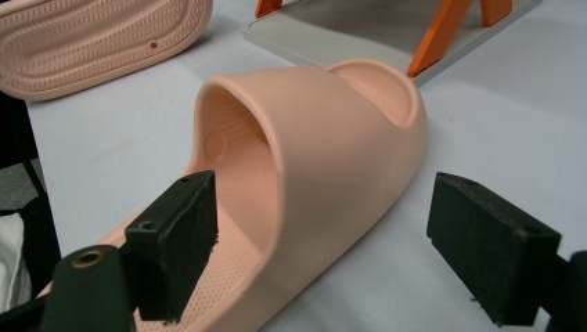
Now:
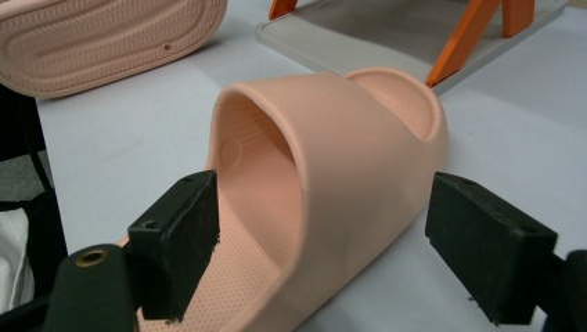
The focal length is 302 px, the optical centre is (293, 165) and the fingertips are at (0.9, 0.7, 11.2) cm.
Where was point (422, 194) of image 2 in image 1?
[402, 179]
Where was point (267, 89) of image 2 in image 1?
[245, 81]
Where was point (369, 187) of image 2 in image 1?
[347, 173]
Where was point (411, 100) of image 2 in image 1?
[390, 89]
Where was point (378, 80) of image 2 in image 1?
[359, 72]
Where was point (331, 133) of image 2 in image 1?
[307, 122]
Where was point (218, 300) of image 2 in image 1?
[203, 285]
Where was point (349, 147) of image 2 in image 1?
[325, 135]
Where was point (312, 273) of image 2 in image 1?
[294, 254]
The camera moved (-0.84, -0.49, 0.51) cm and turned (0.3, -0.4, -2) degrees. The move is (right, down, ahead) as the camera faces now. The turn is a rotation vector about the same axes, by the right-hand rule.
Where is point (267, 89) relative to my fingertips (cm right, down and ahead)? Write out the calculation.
In image 1: (245, 81)
Lens distortion: small
With the camera's turn undone = (245, 81) rotated by (-0.3, 0.4, 2) degrees = (250, 81)
Shift in x = 250 - 267 = -17 px
Pixels from centre = 250 - 293 = -43 px
Depth = (focal length · move right - pixels from centre · move ahead) / shift = (302 · (-0.84) - (-43) · 0.51) / (-17) = (-253.68 - (-21.93)) / (-17) = -231.75 / (-17) = 13.6 cm
Right of the camera = (x - centre x) · depth / focal length = (267 - 293) · 13.6 / 302 = -1.2 cm
Down from the camera = (y - centre y) · depth / focal length = (89 - 165) · 13.6 / 302 = -3.4 cm
From the fingertips = (right, down, depth) - fingertips = (-1.2, -3.4, 13.6) - (0.9, 0.7, 11.2) = (-2.1, -4.1, 2.4) cm
Is that point where the fingertips would close? no
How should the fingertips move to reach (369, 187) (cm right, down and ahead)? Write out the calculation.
In image 1: (347, 173)
Lens distortion: small
With the camera's turn undone = (347, 173) rotated by (-0.3, 0.4, 2) degrees = (349, 177)
Shift in x = 349 - 369 = -20 px
Pixels from centre = 349 - 293 = 56 px
Depth = (focal length · move right - pixels from centre · move ahead) / shift = (302 · (-0.84) - 56 · 0.51) / (-20) = (-253.68 - 28.56) / (-20) = -282.24 / (-20) = 14.1 cm
Right of the camera = (x - centre x) · depth / focal length = (369 - 293) · 14.1 / 302 = 3.5 cm
Down from the camera = (y - centre y) · depth / focal length = (187 - 165) · 14.1 / 302 = 1.0 cm
From the fingertips = (right, down, depth) - fingertips = (3.5, 1.0, 14.1) - (0.9, 0.7, 11.2) = (2.6, 0.3, 2.9) cm
Is that point where the fingertips would close? no
